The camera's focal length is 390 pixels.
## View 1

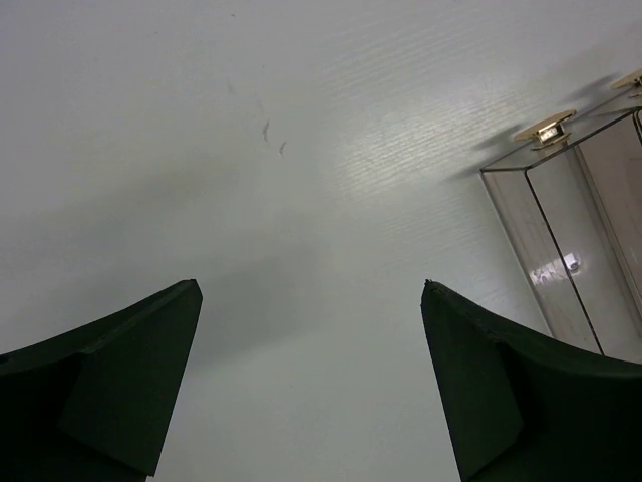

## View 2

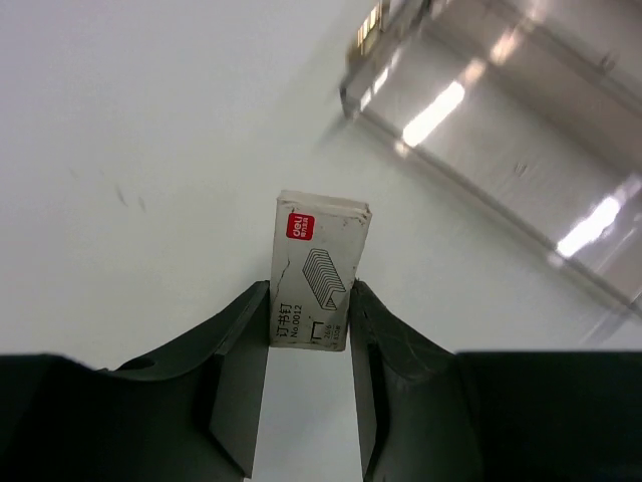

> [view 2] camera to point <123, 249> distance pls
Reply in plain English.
Point <123, 249> sits 267 mm from the camera.
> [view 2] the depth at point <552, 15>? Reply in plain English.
The distance from the camera to point <552, 15> is 224 mm.
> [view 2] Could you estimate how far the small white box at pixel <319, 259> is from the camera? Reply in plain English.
The camera's distance to the small white box at pixel <319, 259> comes out to 125 mm.
